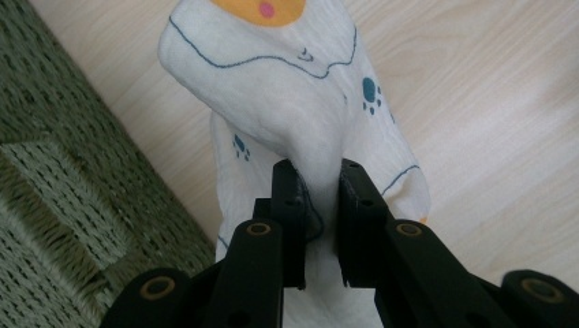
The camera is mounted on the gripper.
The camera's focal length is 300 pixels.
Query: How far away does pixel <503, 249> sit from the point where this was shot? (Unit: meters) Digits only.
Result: 0.238
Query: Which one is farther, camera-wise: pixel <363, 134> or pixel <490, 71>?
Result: pixel <490, 71>
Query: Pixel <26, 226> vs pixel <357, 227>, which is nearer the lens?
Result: pixel <357, 227>
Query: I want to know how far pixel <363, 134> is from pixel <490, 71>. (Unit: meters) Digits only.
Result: 0.139
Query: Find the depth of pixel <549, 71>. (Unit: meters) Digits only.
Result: 0.220
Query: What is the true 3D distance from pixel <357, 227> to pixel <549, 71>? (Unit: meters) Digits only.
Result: 0.241
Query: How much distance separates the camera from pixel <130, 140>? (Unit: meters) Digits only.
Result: 0.240
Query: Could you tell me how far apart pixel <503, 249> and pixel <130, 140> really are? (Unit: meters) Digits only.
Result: 0.315
